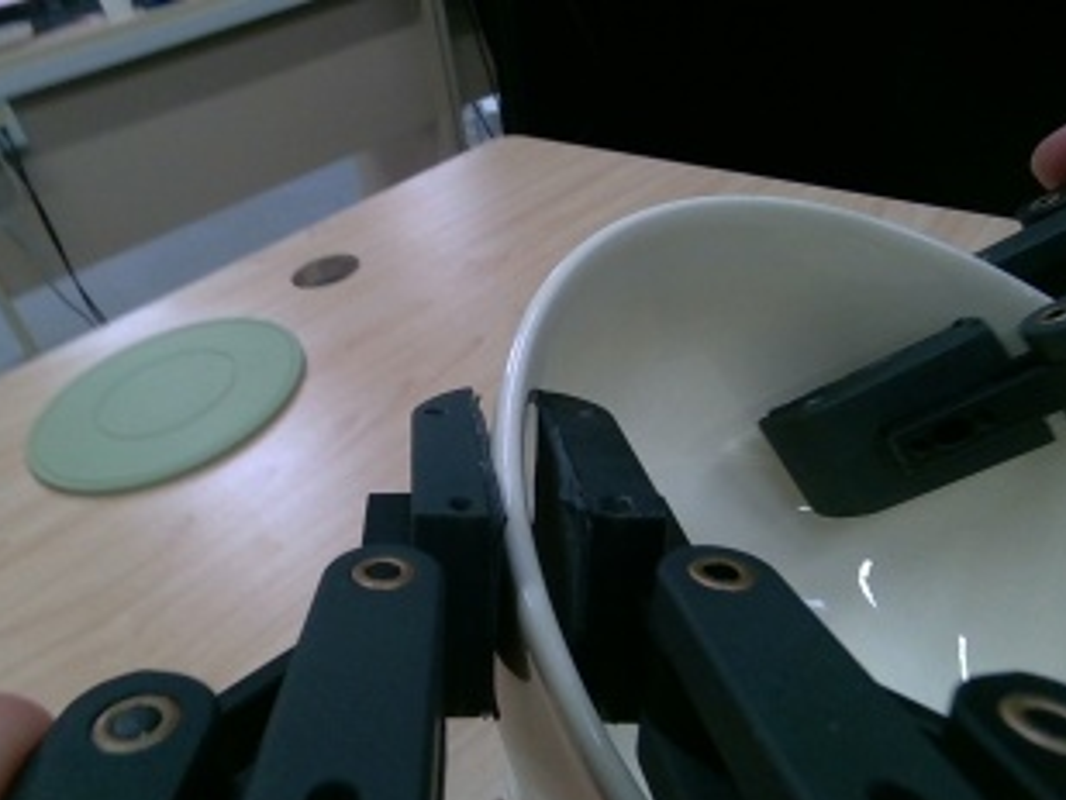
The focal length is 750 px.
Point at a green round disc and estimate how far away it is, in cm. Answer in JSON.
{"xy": [184, 391], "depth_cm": 42.3}
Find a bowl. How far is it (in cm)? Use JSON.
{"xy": [722, 301], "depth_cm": 13.5}
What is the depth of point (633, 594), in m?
0.076
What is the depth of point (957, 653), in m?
0.135
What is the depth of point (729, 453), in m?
0.152
